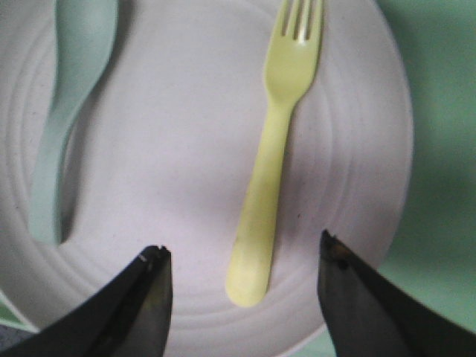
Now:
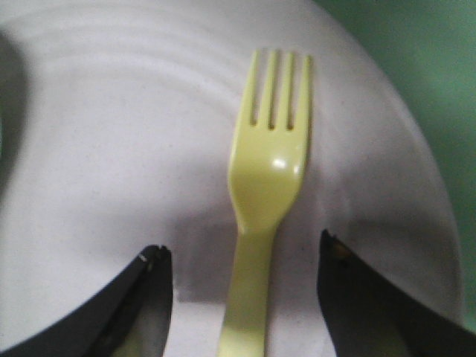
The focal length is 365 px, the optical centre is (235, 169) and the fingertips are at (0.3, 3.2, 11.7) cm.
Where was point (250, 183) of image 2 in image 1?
[278, 75]
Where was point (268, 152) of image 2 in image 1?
[291, 53]
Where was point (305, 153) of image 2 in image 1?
[316, 56]
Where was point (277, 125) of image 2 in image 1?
[298, 36]
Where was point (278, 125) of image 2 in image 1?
[299, 36]
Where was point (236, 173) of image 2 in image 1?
[269, 68]
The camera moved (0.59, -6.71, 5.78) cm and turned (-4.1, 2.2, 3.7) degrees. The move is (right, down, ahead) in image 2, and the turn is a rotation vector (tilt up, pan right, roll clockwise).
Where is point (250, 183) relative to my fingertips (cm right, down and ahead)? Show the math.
Same point in image 1: (278, 75)
Lens distortion: small
With the camera's turn undone = (278, 75) rotated by (4.1, -2.2, -3.7) degrees = (258, 45)
Shift in y = 45 − 183 = -138 px
Pixels from centre = 45 − 169 = -124 px
Depth = (focal length × move down − pixels from centre × move ahead) ÷ shift = (365 × (-6.71) − (-124) × 5.78) ÷ (-138) = (-2449.15 − (-716.72)) ÷ (-138) = -1732.43 ÷ (-138) = 12.6 cm
Right of the camera = (x − centre x) × depth ÷ focal length = (250 − 235) × 12.6 ÷ 365 = 0.5 cm
Down from the camera = (y − centre y) × depth ÷ focal length = (183 − 169) × 12.6 ÷ 365 = 0.5 cm
From the fingertips = (right, down, depth) − fingertips = (0.5, 0.5, 12.6) − (0.3, 3.2, 11.7) = (0.2, -2.7, 0.9) cm
Would closing now pinch that exact spot? no
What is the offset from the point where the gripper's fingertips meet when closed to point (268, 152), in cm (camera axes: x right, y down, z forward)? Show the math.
Same point in image 1: (291, 53)
Lens distortion: small
With the camera's turn undone = (291, 53) rotated by (4.1, -2.2, -3.7) degrees = (269, 21)
Shift in y = 21 − 152 = -131 px
Pixels from centre = 21 − 169 = -148 px
Depth = (focal length × move down − pixels from centre × move ahead) ÷ shift = (365 × (-6.71) − (-148) × 5.78) ÷ (-131) = (-2449.15 − (-855.44)) ÷ (-131) = -1593.71 ÷ (-131) = 12.2 cm
Right of the camera = (x − centre x) × depth ÷ focal length = (268 − 235) × 12.2 ÷ 365 = 1.1 cm
Down from the camera = (y − centre y) × depth ÷ focal length = (152 − 169) × 12.2 ÷ 365 = -0.6 cm
From the fingertips = (right, down, depth) − fingertips = (1.1, -0.6, 12.2) − (0.3, 3.2, 11.7) = (0.8, -3.8, 0.5) cm
Would closing now pinch that exact spot? no
